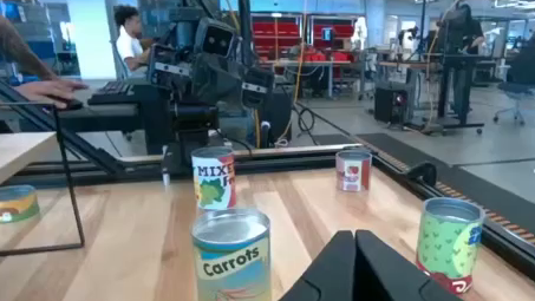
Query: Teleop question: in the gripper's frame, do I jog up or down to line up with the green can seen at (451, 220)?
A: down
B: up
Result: A
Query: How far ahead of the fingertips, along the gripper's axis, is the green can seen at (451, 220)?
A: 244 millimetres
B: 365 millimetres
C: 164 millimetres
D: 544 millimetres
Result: A
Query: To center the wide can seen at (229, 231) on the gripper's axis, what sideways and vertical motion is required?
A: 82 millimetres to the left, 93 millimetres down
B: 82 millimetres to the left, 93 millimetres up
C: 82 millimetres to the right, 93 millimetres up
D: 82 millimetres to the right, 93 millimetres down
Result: A
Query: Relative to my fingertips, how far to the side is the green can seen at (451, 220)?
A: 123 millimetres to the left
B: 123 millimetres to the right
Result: B
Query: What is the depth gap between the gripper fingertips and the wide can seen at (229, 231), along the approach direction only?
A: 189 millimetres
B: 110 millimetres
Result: A
